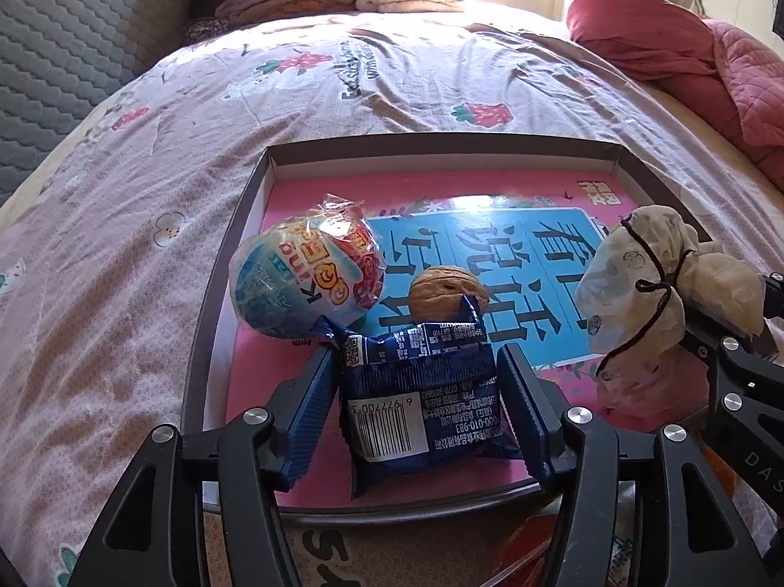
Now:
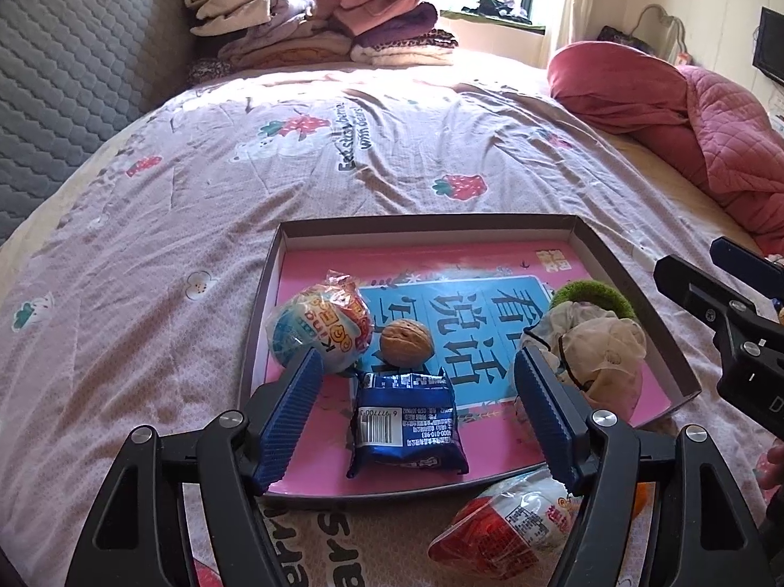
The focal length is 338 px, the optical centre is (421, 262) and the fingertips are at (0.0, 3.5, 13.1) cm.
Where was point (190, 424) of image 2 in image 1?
[145, 402]
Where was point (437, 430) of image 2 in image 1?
[478, 418]
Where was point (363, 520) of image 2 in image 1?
[365, 540]
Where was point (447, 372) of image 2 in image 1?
[484, 325]
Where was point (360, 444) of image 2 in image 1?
[364, 459]
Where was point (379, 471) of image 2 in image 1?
[395, 480]
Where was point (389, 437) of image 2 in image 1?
[406, 441]
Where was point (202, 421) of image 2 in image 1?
[160, 399]
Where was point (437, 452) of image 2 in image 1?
[479, 449]
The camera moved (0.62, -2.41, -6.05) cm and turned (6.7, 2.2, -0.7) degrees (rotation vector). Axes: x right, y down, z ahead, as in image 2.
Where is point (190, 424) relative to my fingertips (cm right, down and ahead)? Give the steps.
Same point in image 1: (145, 402)
Lens distortion: too large to triangulate
Depth by eye ≈ 16.1 cm
Right of the camera ≈ -14.8 cm
Down from the camera ≈ 10.4 cm
Offset = (right, down, depth) - fingertips = (-14.8, 10.4, 16.1) - (0.0, 3.5, 13.1) = (-14.8, 6.9, 3.0) cm
Between the fingers? no
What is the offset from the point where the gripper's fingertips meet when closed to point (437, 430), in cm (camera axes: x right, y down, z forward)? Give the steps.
Same point in image 1: (478, 418)
Lens distortion: too large to triangulate
Depth by eye ≈ 16.2 cm
Right of the camera ≈ 0.8 cm
Down from the camera ≈ 8.8 cm
Offset = (right, down, depth) - fingertips = (0.8, 8.8, 16.2) - (0.0, 3.5, 13.1) = (0.8, 5.3, 3.1) cm
Between the fingers? no
